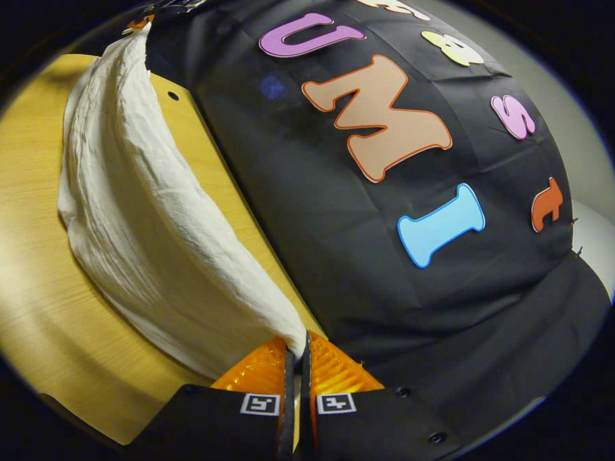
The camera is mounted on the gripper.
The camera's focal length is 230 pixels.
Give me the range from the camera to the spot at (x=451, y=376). Estimated at 0.485 meters.
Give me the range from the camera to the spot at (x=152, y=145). Estimated at 0.085 meters.
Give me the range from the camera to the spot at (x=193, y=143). Estimated at 0.555 meters.
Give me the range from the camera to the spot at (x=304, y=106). Estimated at 0.582 meters.
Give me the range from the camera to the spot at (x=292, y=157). Estimated at 0.637 meters.
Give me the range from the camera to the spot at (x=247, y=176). Estimated at 0.690 meters.
